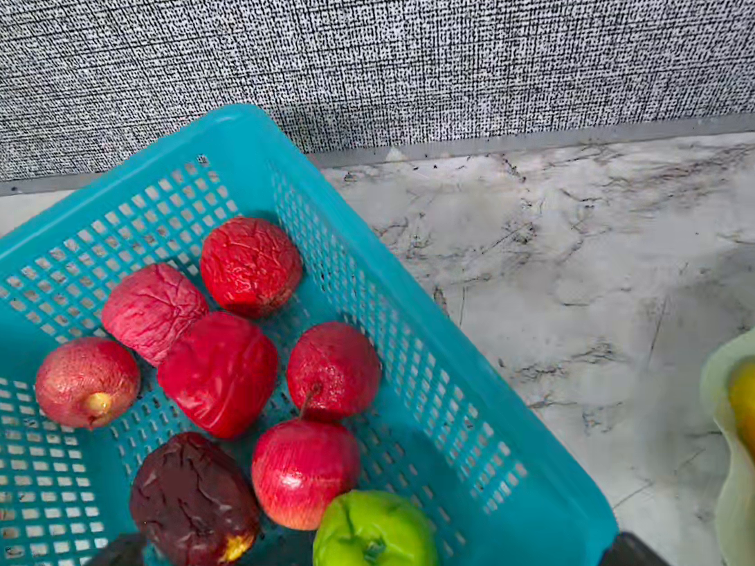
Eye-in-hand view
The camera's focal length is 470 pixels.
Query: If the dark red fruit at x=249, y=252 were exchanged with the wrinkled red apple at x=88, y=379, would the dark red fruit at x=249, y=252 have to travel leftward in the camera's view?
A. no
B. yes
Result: B
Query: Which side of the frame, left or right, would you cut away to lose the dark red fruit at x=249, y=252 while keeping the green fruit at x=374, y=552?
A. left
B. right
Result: A
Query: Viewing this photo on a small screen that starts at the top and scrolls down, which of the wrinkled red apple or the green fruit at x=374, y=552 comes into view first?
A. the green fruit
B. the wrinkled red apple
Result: B
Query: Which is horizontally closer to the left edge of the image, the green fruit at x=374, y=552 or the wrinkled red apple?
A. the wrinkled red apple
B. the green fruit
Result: A
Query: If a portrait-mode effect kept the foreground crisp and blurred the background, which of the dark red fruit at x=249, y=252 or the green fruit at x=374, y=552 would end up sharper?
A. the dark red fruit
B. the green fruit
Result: B
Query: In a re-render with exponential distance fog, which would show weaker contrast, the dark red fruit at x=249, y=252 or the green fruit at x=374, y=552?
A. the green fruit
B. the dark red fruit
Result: B
